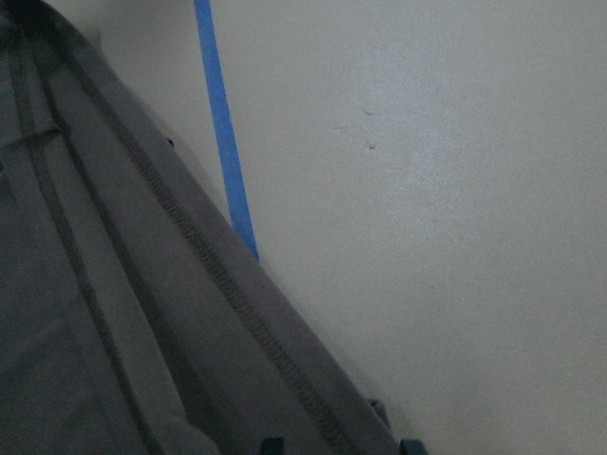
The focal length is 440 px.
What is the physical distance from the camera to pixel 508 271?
0.640 ft

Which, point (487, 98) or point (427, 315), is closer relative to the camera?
point (427, 315)

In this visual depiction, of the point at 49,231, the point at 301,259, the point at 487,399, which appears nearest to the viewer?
the point at 487,399

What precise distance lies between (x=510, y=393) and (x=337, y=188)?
118mm

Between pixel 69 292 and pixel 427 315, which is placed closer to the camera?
pixel 427 315

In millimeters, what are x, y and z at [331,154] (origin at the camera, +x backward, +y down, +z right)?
(-230, -38, 14)

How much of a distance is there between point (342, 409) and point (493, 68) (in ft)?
0.63

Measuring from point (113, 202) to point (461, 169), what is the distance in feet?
0.59

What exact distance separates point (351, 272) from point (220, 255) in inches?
2.49

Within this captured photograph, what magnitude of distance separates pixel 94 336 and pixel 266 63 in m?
0.17

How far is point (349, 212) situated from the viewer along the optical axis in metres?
0.21

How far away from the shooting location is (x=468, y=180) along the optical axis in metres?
0.21

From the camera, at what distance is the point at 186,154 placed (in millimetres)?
242

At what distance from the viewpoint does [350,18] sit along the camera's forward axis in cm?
26.5

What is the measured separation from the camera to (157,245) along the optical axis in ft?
0.72

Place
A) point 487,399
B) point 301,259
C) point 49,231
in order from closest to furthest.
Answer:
point 487,399 → point 301,259 → point 49,231

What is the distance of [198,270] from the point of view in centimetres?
21.1

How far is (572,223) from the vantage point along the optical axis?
20.0 cm

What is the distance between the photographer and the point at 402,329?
0.626 feet

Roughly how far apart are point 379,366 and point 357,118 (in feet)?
0.42

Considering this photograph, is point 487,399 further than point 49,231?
No

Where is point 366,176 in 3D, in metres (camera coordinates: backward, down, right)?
(-0.222, -0.025, 0.031)

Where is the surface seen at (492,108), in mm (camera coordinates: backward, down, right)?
(-229, -61, 98)
